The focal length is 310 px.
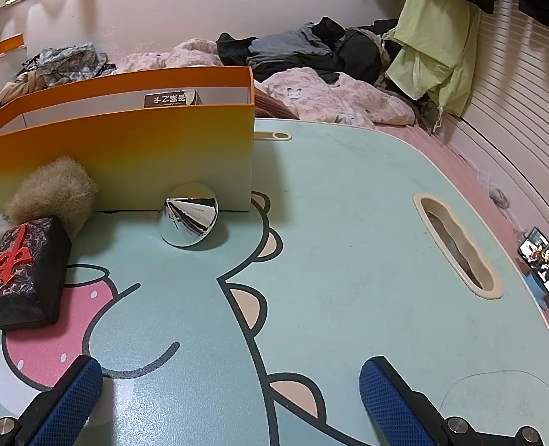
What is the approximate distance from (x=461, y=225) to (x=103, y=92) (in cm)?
32.3

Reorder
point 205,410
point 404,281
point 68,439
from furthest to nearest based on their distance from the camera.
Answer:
1. point 404,281
2. point 205,410
3. point 68,439

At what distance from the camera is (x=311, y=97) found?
29.79 inches

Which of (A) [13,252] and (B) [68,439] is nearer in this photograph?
(B) [68,439]

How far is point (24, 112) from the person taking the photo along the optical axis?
0.224 meters

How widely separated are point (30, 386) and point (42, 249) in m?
0.064

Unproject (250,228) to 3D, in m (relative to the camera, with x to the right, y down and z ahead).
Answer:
(-0.013, 0.003, 0.176)

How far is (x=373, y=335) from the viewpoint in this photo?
5.02 inches

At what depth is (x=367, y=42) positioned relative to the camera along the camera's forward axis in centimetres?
99.6

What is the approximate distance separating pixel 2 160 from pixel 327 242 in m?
0.210

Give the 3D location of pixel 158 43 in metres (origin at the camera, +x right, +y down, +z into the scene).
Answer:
(-0.487, -0.857, 1.177)

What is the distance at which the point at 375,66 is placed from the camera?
3.340 ft

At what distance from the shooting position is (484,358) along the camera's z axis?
0.397 feet

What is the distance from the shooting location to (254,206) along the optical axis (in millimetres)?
193

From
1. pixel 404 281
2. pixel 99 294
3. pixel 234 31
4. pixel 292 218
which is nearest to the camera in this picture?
pixel 99 294

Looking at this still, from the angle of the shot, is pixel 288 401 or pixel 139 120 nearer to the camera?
pixel 288 401

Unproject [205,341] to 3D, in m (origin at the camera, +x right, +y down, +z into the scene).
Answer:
(-0.028, 0.048, 0.116)

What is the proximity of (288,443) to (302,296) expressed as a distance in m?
0.068

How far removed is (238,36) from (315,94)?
0.703m

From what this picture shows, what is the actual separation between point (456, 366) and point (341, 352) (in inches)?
2.45

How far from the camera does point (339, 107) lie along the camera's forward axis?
28.41 inches

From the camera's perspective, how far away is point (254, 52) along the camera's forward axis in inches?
39.47

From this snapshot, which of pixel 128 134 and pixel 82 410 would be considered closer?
pixel 82 410
